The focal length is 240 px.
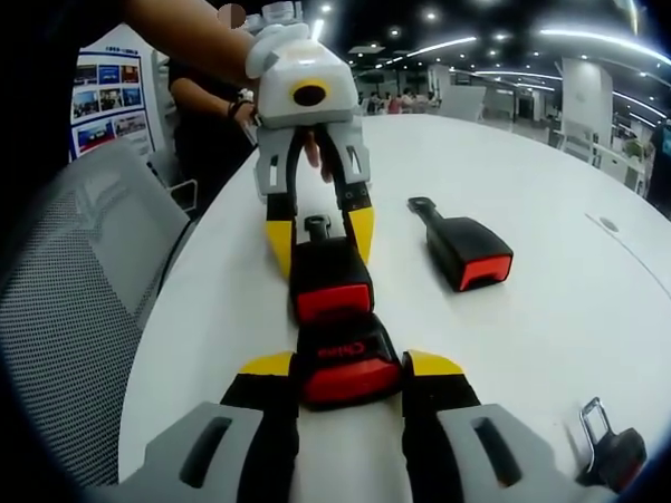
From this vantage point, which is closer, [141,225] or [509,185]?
[141,225]

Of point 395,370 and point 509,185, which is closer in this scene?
point 395,370

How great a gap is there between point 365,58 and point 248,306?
22.183 ft

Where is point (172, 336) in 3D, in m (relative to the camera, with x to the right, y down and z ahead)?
(-0.140, 0.072, 0.156)

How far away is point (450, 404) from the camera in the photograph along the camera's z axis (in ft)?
0.200

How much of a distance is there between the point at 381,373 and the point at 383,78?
6.703 metres

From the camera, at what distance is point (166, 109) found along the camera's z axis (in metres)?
1.712

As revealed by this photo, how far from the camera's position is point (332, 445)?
8.9cm

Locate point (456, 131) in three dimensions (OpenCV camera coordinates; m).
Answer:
(0.467, -0.473, 0.747)

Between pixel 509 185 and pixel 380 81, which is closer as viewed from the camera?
pixel 509 185

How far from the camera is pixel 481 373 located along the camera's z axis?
0.344ft

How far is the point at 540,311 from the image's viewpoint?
0.123m

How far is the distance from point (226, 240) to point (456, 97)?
5.831 feet

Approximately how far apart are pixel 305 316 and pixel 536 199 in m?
0.370

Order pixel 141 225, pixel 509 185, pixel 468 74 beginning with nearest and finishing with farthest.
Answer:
pixel 141 225, pixel 509 185, pixel 468 74

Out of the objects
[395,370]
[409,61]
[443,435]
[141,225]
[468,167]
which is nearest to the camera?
[443,435]

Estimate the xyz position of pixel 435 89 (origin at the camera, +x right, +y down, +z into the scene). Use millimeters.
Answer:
(2538, -4163, 4591)

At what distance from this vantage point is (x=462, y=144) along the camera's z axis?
546mm

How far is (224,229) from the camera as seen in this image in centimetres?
29.9

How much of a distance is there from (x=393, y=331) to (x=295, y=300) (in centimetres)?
6.5

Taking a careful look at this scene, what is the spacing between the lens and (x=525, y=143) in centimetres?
61.7

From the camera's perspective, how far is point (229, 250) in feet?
0.823

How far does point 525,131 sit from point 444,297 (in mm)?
5531
